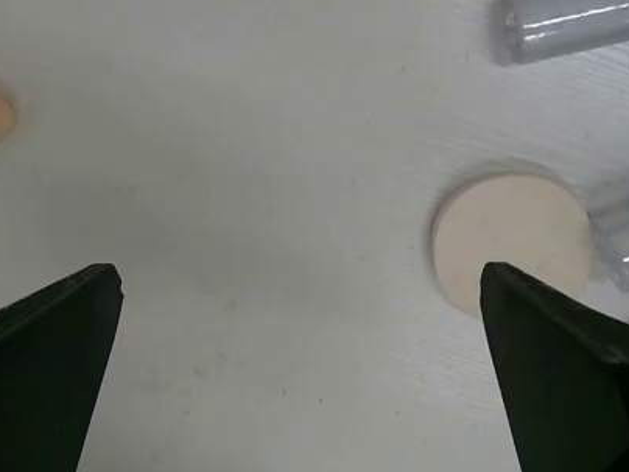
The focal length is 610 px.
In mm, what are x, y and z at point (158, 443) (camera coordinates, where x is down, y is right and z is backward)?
(136, -103, -406)

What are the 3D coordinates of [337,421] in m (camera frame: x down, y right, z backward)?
(0.116, 0.014, -0.388)

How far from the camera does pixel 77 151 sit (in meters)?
0.356

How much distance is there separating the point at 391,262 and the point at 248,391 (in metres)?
0.124

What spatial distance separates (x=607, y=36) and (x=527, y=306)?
225 mm

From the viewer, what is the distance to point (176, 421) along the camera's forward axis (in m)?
0.400

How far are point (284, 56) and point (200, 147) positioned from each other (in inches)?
2.77

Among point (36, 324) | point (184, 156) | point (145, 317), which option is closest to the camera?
point (36, 324)

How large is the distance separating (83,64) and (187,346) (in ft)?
0.588

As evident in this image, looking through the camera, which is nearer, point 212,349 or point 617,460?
point 617,460

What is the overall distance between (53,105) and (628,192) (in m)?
0.328

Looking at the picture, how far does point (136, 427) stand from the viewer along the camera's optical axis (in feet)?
1.326

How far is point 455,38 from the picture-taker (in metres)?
0.318

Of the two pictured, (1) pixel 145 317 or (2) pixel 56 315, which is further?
(1) pixel 145 317

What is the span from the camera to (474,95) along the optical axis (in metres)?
0.325

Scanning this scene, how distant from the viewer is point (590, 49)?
0.295 metres

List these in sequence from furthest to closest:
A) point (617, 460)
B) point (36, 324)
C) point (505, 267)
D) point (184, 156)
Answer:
1. point (184, 156)
2. point (505, 267)
3. point (36, 324)
4. point (617, 460)

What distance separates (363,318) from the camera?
14.46 inches

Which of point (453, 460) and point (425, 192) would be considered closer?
point (425, 192)

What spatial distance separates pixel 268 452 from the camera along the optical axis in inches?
15.73

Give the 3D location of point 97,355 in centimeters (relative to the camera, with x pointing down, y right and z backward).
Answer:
(2.7, -5.0, -14.0)

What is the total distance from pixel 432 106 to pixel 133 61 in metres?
0.169

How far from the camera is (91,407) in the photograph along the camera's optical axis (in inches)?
5.38
